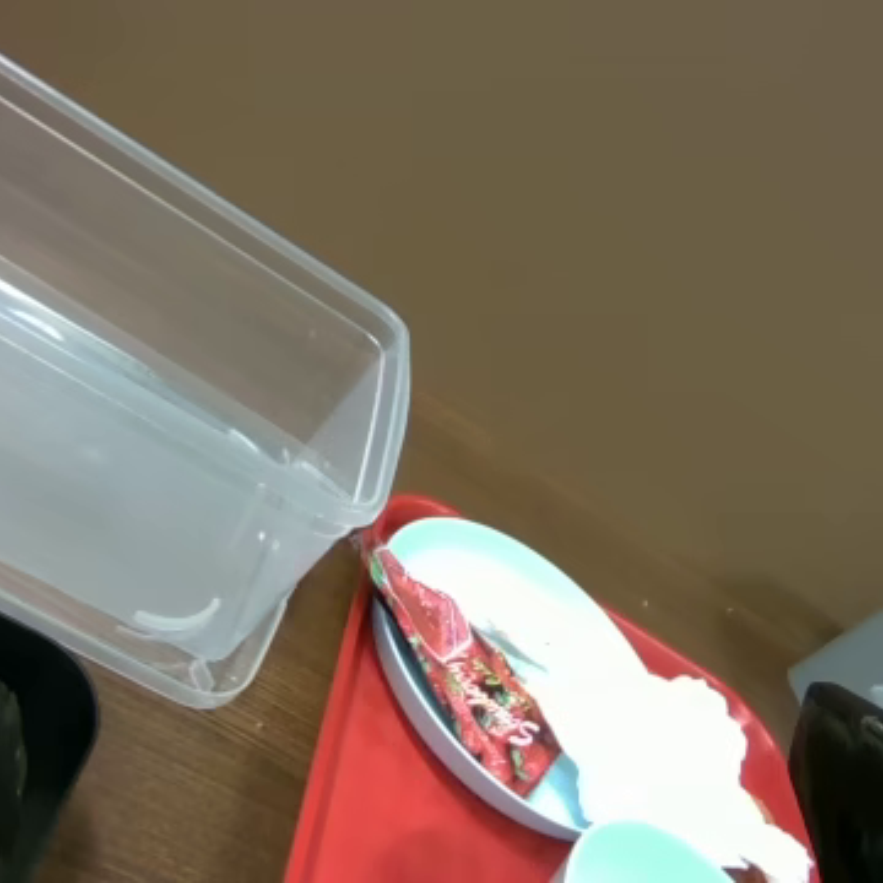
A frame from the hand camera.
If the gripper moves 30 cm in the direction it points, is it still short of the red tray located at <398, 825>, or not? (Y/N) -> N
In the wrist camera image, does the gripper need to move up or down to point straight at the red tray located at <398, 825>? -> down
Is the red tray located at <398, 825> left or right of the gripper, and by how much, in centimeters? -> 0.5 cm to the left
